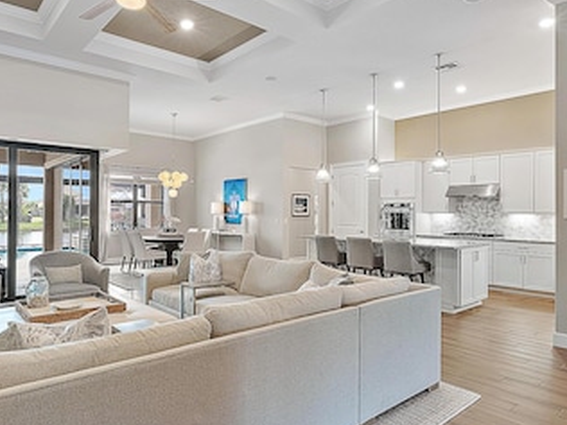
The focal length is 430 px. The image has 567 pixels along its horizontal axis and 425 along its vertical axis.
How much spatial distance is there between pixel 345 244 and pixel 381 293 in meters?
3.91

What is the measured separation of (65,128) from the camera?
18.4 ft

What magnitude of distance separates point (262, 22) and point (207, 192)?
6417 mm

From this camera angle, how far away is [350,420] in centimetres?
254

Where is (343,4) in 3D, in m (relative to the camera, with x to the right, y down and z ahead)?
(0.58, -2.10, 4.43)

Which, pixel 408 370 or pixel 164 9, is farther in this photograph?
pixel 164 9

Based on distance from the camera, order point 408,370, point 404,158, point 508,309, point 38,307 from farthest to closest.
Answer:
point 404,158 → point 508,309 → point 38,307 → point 408,370

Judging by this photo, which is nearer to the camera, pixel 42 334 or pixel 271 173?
pixel 42 334

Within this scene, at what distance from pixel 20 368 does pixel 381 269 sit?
17.6 feet

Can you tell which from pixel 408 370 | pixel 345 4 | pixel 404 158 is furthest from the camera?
pixel 404 158

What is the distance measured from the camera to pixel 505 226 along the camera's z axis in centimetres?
795

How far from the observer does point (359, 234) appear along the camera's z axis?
9047mm

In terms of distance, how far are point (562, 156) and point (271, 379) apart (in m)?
3.81

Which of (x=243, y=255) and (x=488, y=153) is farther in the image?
(x=488, y=153)

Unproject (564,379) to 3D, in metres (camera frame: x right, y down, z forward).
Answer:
(2.17, 1.31, 3.57)

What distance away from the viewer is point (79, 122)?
5.75 metres

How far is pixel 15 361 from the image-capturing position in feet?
4.58

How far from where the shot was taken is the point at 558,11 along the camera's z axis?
4.31 m

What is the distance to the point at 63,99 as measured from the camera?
5606mm

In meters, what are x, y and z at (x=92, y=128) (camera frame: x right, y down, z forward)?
(-2.70, -1.18, 5.88)

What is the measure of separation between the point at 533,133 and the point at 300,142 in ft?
13.3

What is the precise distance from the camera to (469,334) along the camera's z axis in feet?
15.7

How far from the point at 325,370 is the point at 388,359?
2.08 feet
